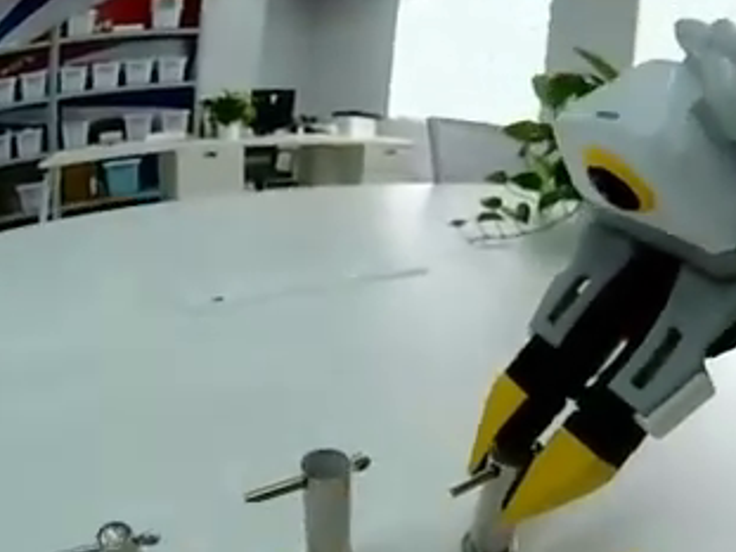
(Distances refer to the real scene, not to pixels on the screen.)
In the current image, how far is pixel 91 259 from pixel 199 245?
0.160 meters

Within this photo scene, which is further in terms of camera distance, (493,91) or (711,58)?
(493,91)

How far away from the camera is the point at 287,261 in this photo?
0.622 metres

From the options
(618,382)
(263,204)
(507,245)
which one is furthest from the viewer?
(263,204)

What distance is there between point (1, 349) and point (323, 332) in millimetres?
310

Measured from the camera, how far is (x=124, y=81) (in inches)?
169.42

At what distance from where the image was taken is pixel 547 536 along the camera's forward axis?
219 mm

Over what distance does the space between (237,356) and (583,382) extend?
0.906 feet

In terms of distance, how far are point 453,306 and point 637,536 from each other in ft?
1.046

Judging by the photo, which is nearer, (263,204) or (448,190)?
(263,204)

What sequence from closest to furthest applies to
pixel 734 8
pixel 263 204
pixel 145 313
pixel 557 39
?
pixel 145 313, pixel 263 204, pixel 734 8, pixel 557 39

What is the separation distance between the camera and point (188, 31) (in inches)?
176.77

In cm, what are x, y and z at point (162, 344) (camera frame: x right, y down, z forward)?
(-17.6, 5.3, 40.0)

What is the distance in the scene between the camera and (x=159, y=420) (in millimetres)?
298

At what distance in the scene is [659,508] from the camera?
234 mm

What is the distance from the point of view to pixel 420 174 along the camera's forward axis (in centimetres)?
366.0

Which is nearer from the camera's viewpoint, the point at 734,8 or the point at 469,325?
the point at 469,325

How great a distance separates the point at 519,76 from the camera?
312.5 centimetres

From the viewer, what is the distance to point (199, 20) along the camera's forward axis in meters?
4.678

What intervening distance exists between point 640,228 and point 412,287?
386mm

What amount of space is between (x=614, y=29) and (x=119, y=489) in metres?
2.981

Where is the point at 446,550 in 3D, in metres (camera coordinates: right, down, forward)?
(0.037, 0.130, 0.212)

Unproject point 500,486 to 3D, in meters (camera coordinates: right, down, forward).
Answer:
(0.054, 0.085, 0.187)
